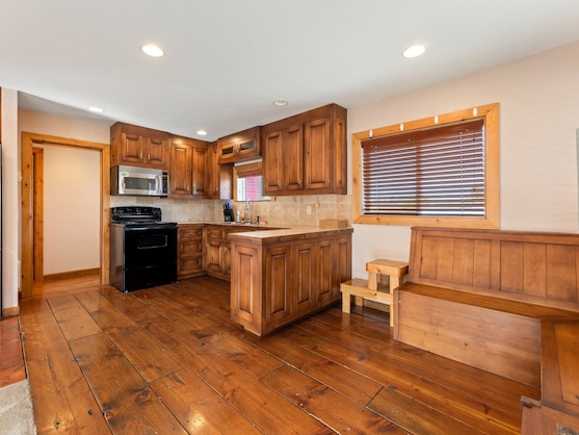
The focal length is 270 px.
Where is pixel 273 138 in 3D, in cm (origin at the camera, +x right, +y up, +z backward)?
(-25, 116, -391)

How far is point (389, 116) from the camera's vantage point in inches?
125

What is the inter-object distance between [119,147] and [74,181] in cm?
151

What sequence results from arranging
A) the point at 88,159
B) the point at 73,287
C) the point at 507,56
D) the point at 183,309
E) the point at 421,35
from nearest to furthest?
the point at 421,35
the point at 507,56
the point at 183,309
the point at 73,287
the point at 88,159

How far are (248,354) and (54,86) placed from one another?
3.33m

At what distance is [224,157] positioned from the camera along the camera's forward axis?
4.70 meters

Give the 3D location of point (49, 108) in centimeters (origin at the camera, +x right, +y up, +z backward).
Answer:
(-311, 141, -322)

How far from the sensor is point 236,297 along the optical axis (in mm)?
2646

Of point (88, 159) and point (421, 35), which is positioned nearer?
point (421, 35)

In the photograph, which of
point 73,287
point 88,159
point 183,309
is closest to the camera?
point 183,309

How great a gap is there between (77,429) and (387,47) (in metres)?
3.24

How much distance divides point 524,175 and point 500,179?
0.53ft

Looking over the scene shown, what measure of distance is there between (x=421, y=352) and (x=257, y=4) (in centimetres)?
286

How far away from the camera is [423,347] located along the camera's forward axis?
7.71 feet

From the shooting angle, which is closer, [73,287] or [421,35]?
[421,35]

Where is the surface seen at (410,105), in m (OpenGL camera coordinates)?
(1.32, 1.23, -3.02)

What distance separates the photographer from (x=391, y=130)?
10.3 ft

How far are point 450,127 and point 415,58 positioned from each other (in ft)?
2.78

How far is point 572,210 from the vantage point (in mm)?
2280

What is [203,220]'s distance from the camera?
525 centimetres

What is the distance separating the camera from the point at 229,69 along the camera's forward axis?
94.9 inches

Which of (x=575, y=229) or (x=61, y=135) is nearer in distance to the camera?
(x=575, y=229)

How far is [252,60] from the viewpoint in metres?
2.29
